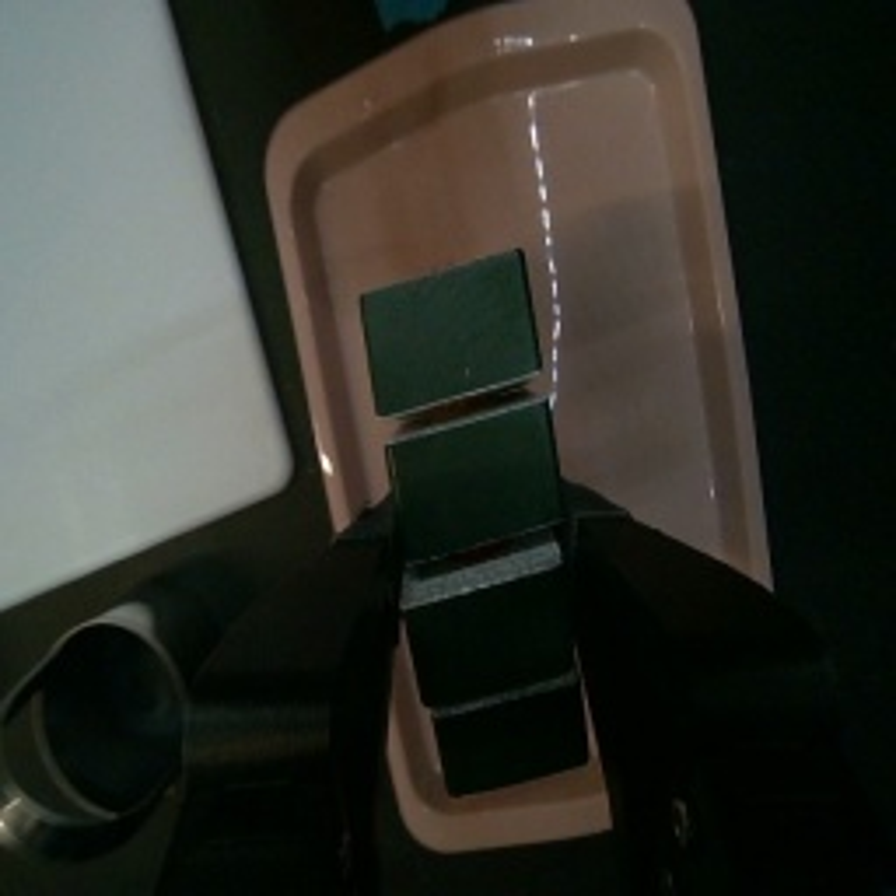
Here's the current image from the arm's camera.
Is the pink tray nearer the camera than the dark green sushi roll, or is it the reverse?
dark green sushi roll
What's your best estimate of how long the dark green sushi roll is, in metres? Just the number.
0.031
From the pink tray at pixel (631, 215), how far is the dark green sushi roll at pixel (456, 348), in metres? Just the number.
0.122
